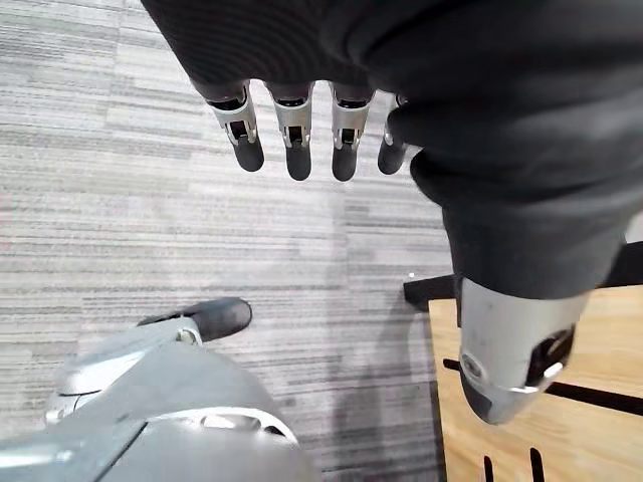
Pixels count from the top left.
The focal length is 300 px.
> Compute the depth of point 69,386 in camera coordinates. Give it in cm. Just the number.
26.2
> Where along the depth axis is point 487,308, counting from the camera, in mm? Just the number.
74
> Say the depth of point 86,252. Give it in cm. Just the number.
51.5
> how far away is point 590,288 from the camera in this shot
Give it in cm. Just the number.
6.7
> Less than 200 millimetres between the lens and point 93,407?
yes
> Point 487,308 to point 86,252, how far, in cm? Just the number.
63.1
